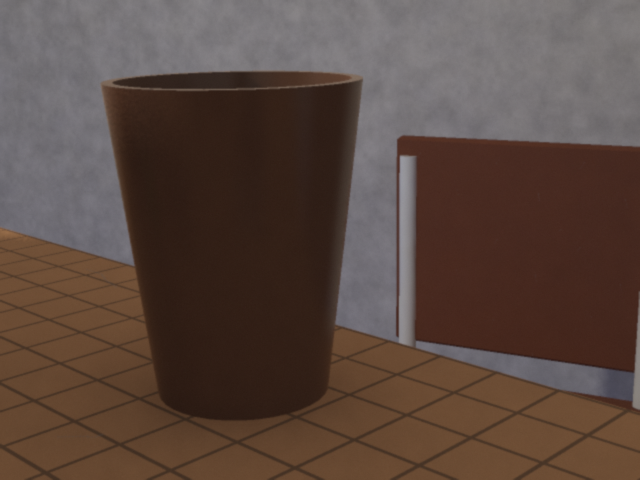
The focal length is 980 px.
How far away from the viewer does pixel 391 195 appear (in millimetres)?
2364

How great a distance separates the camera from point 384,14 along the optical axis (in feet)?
7.458

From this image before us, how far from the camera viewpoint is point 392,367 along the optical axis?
29.3cm

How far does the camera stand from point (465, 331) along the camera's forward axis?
1.578 metres

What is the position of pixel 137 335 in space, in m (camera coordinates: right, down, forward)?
(-0.061, 0.032, 0.325)

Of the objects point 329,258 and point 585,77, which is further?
point 585,77

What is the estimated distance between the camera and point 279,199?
23.8 cm

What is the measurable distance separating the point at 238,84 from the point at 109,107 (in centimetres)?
5.5

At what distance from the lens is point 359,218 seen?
2417 mm

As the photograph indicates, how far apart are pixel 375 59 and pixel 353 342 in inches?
80.63

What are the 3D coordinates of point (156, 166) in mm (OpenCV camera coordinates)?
(-40, -18, 238)

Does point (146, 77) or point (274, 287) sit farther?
point (146, 77)

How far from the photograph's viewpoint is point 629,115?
2073 mm

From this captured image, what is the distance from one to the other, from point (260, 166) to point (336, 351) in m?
0.092

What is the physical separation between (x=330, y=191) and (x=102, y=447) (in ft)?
0.280

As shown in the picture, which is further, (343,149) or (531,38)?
(531,38)

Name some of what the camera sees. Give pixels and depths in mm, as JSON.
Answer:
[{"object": "cup", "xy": [237, 230], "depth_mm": 238}]

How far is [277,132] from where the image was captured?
0.232 m
